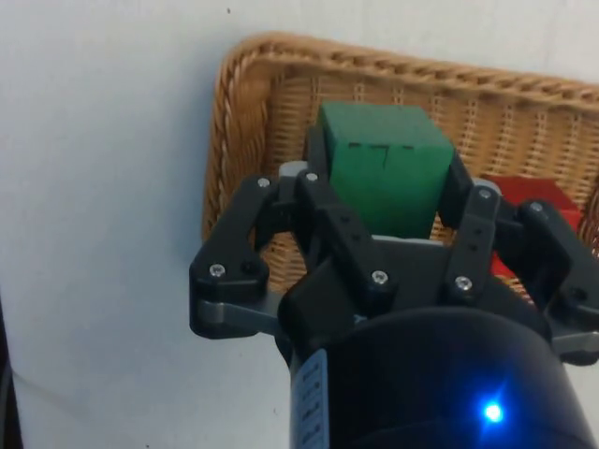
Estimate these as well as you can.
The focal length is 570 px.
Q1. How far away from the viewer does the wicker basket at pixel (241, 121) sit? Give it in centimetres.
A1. That's 34.7 centimetres.

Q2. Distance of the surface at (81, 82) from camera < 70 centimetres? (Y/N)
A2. Y

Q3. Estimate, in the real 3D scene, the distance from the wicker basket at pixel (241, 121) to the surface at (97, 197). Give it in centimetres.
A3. The distance is about 14.6 centimetres.

